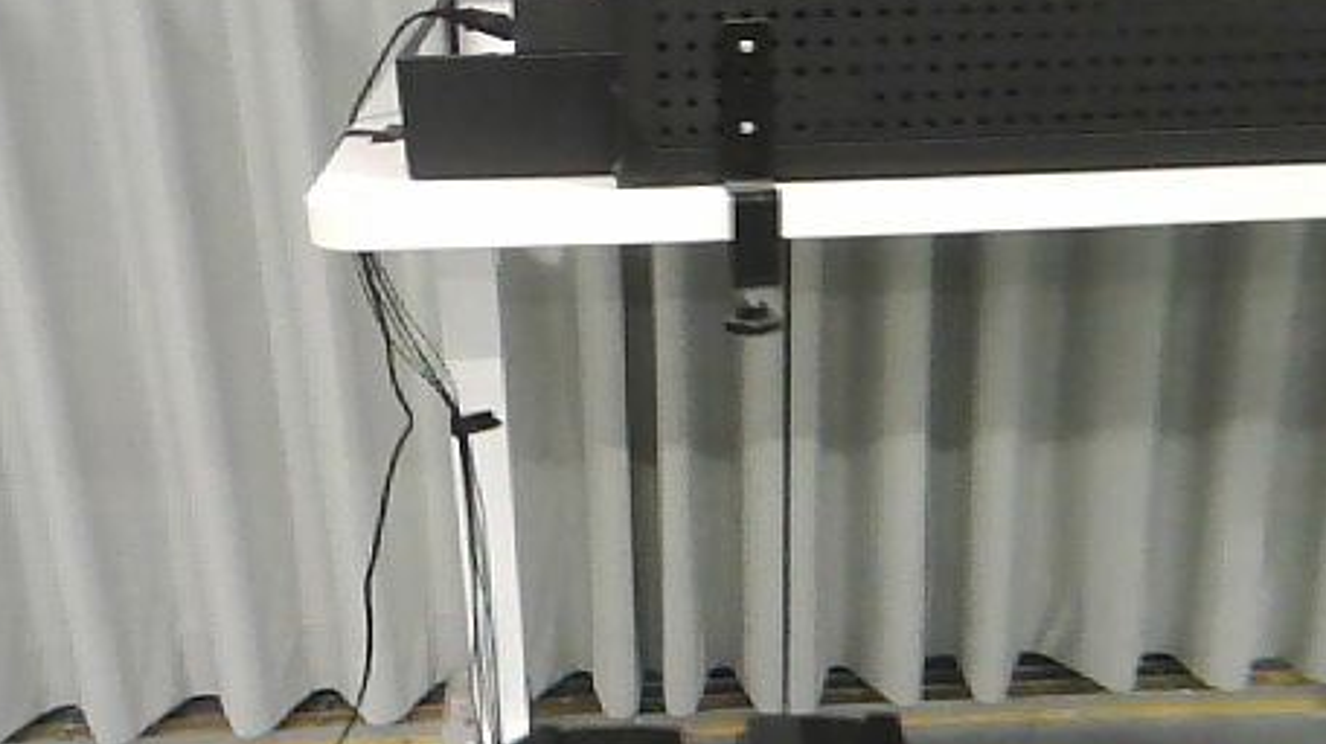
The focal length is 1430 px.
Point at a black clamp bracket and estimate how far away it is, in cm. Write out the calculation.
Location: (748, 68)
Edge pixels: (744, 20), (759, 334)
Apparent size = √((759 - 744)² + (334 - 20)²) = 314 px
True size ≈ 18.0 cm
Depth = focal length · true size / apparent size = 1430 · 18.0 / 314 = 82.0 cm
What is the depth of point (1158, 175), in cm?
86.4
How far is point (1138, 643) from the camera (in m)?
1.83
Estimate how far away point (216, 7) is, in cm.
150.3
